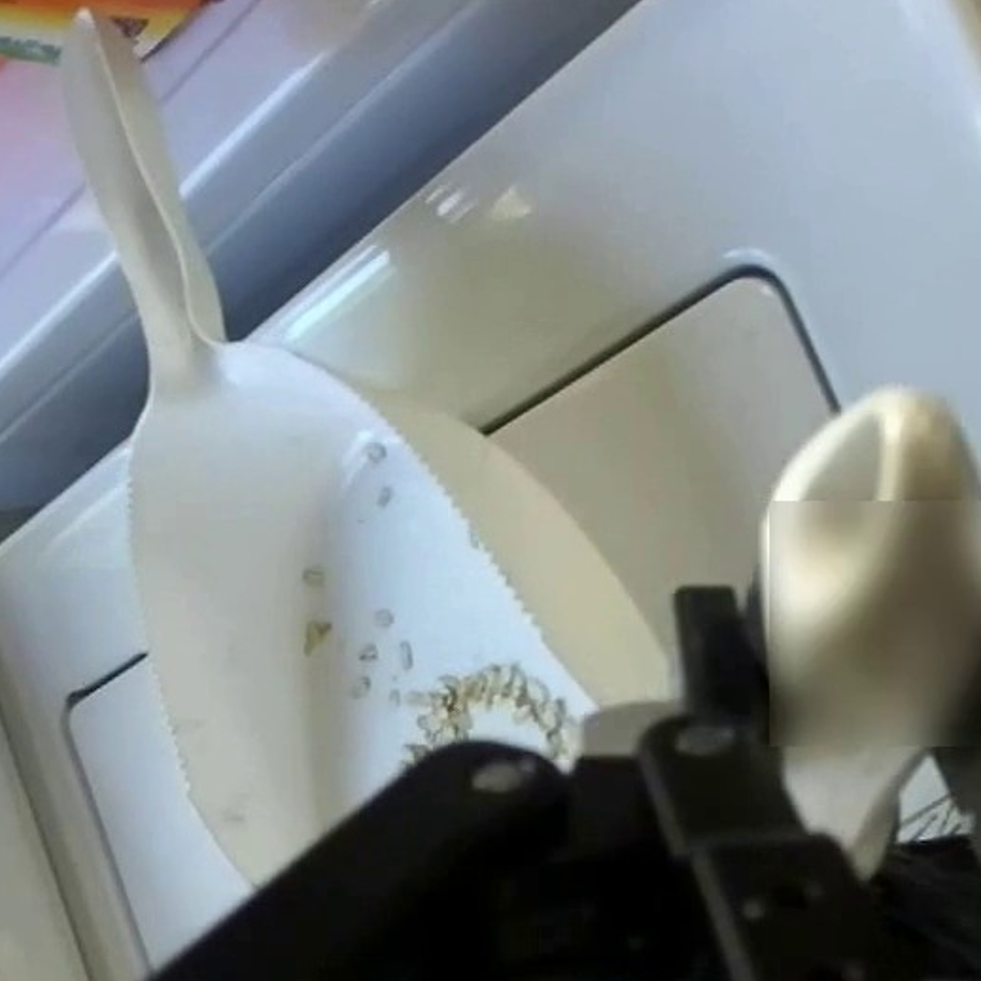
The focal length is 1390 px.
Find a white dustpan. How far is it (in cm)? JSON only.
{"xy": [388, 609], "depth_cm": 52.1}
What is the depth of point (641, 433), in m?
0.449
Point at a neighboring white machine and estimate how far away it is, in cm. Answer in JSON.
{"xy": [910, 165], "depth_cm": 37.8}
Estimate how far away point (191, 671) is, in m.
0.516
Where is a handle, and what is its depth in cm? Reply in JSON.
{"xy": [110, 114], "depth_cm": 47.2}
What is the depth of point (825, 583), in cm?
14.8
